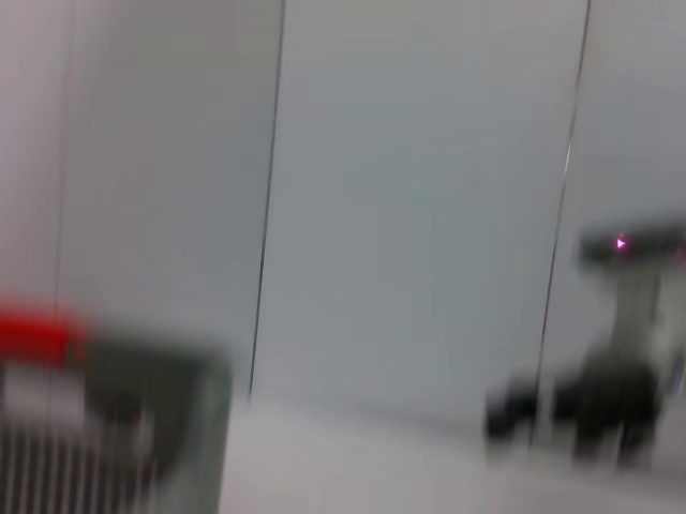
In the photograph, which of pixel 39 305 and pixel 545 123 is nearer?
pixel 39 305

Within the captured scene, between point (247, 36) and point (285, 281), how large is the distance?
32.7 centimetres

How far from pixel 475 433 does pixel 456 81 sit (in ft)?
1.509

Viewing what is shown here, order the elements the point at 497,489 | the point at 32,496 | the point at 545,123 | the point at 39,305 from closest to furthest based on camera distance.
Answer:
1. the point at 32,496
2. the point at 39,305
3. the point at 497,489
4. the point at 545,123

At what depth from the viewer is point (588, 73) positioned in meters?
0.800

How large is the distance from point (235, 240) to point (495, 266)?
339 millimetres

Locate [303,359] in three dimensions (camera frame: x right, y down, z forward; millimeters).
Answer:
(-46, 139, 924)

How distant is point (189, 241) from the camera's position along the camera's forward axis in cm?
74.2

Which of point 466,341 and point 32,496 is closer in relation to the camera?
point 32,496

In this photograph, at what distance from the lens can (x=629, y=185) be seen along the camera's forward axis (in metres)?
0.799

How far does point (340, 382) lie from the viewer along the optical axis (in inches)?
35.98

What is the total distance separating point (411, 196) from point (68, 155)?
1.468ft

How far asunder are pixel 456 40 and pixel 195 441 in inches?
26.91

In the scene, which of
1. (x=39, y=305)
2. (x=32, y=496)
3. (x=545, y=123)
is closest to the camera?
(x=32, y=496)

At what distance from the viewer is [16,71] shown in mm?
493

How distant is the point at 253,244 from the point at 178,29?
1.028 feet

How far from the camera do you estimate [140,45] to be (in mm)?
616

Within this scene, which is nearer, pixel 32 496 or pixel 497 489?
pixel 32 496

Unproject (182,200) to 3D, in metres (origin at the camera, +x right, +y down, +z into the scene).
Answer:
(-0.169, -0.067, 0.718)

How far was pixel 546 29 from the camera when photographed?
2.626 ft

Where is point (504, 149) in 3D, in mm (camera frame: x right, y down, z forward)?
(212, -142, 828)

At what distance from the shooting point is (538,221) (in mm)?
829

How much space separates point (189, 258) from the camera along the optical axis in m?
0.748
